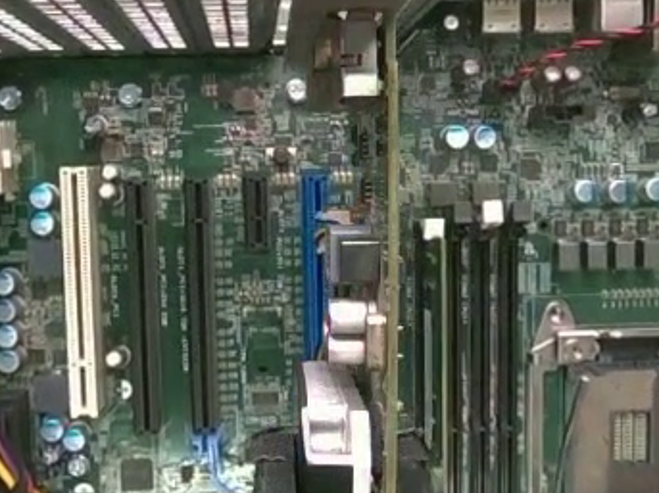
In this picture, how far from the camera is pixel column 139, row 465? About 27.1 cm.
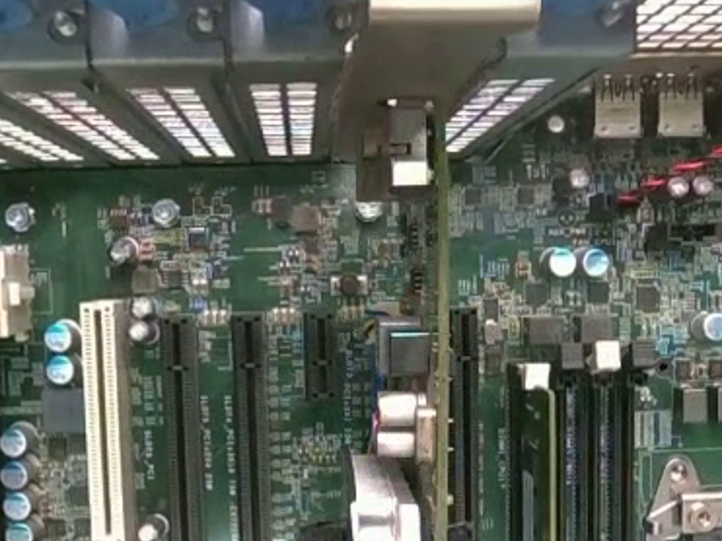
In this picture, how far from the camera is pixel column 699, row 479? About 23.2 cm.
